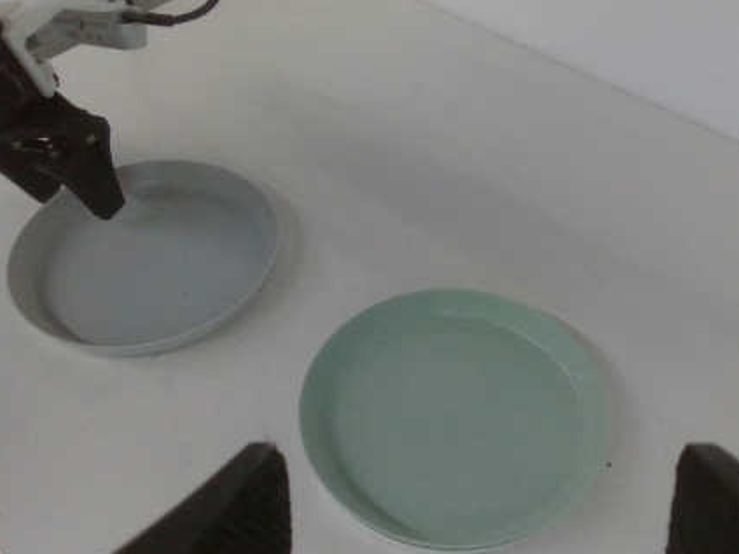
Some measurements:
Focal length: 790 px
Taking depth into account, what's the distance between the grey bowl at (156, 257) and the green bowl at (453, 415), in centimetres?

25.2

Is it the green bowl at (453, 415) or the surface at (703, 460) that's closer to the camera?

surface at (703, 460)

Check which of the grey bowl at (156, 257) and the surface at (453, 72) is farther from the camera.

surface at (453, 72)

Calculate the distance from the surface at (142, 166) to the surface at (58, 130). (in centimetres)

10.8

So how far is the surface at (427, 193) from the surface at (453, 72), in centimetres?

17.0

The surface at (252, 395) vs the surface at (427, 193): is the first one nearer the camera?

Yep.

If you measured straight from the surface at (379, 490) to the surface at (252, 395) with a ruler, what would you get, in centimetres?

10.6

